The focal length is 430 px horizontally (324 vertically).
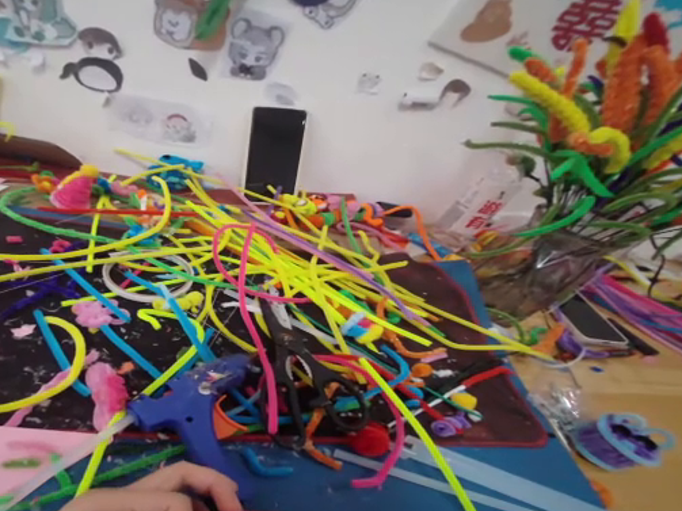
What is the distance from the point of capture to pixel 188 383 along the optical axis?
0.912ft

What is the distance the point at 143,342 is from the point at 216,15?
451 mm

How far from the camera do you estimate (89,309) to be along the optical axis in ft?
1.061

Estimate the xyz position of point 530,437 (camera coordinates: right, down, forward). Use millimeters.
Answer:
(158, 209, 395)

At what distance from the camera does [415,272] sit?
549 millimetres

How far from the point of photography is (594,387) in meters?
0.564

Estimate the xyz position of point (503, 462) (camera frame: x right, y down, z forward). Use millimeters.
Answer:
(127, 219, 358)

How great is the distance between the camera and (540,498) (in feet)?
1.107

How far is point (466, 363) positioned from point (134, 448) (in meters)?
0.326

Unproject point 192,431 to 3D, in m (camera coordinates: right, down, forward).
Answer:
(-0.095, 0.151, 0.251)

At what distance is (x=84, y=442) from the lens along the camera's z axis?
0.229 m

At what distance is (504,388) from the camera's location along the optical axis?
0.441 meters

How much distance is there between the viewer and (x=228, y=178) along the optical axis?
585 millimetres

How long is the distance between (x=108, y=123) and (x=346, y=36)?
321 millimetres

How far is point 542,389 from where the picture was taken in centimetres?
52.1

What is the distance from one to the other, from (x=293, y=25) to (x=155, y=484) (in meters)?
0.601

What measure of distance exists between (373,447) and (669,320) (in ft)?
2.017

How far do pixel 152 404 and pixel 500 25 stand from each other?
0.643 m
